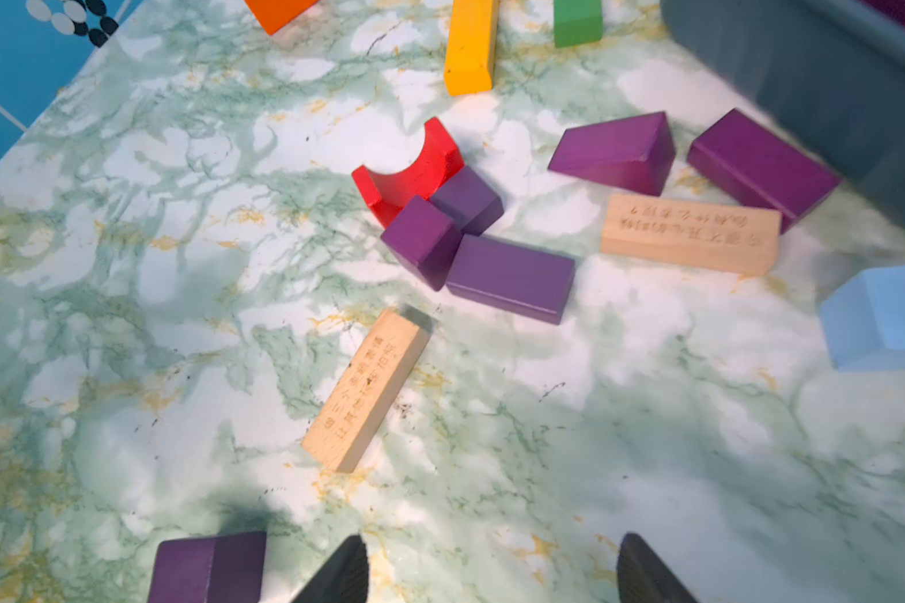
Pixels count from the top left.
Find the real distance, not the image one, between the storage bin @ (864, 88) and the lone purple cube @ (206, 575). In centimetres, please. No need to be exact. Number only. 32
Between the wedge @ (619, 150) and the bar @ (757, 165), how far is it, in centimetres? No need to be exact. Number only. 6
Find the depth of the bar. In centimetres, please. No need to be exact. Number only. 19
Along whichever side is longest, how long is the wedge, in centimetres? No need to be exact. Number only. 6
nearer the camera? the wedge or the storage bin storage bin
